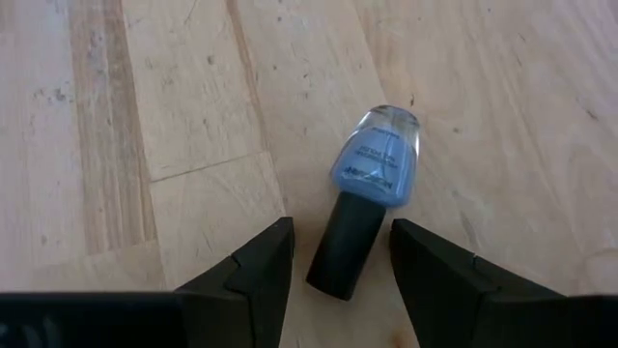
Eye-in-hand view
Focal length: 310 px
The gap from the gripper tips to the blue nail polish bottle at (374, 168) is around 1.2 inches.
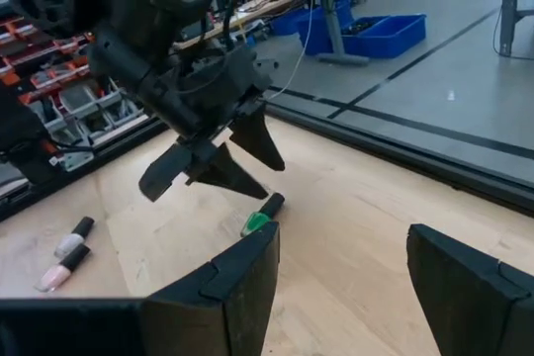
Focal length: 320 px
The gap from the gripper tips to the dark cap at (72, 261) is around 16.2 inches.
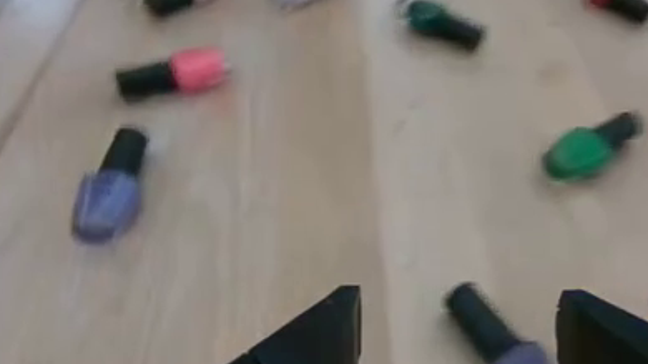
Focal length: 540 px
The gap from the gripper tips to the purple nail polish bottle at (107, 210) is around 7.3 inches.
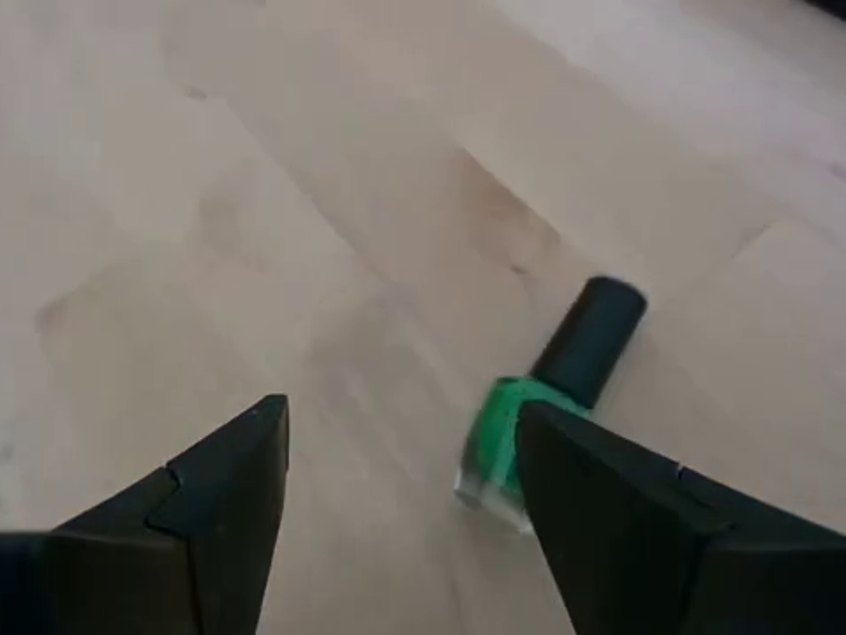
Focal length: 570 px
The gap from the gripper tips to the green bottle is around 1.9 inches.
